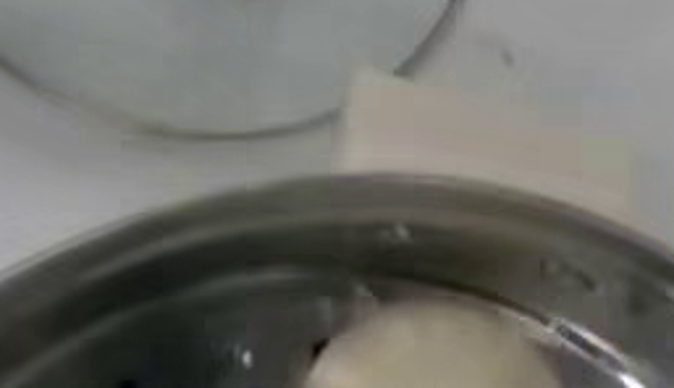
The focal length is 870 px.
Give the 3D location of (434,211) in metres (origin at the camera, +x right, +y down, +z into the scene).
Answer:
(0.022, 0.004, 0.192)

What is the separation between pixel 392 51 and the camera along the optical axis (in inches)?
17.57

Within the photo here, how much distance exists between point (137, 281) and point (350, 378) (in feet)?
0.186

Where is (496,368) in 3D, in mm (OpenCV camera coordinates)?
(41, 44, 215)

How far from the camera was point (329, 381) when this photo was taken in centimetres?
21.5

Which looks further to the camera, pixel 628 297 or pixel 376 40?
pixel 376 40

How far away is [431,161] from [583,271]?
47 millimetres

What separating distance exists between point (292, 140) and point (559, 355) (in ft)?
0.728

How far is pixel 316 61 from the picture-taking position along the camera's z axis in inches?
17.20

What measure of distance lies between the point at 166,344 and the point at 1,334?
0.060 m

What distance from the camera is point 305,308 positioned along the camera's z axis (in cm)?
23.4

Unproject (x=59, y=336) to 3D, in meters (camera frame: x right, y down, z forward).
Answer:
(-0.065, 0.034, 0.208)

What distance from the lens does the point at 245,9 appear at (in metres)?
0.438

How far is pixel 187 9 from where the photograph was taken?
1.420 feet

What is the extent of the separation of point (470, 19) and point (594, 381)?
271 mm

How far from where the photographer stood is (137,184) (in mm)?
403

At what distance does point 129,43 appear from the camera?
0.422 meters

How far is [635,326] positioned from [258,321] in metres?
0.100

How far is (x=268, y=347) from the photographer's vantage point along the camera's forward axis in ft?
0.779
